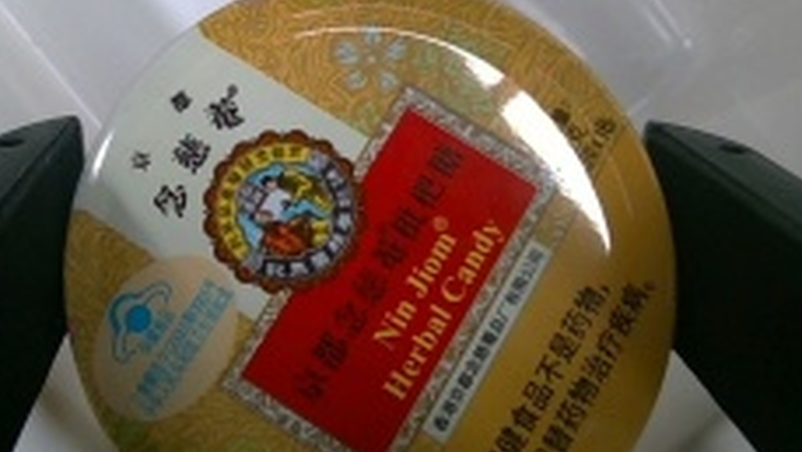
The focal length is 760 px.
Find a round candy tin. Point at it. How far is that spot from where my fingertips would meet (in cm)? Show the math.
Where the fingertips would meet: at (356, 184), depth ≈ 11.2 cm
Round candy tin: at (372, 257), depth ≈ 7.8 cm
Ahead = object depth - fingertip depth = 7.8 - 11.2 = -3.4 cm
Right of the fingertips ≈ -0.1 cm
Down from the fingertips ≈ 0.5 cm
Straight-line distance = √(ahead² + right² + down²) = √((-3.4)² + (-0.1)² + 0.5²) = 3.4 cm
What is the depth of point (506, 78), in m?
0.078
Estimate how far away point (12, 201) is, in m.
0.077
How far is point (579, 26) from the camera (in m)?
0.224
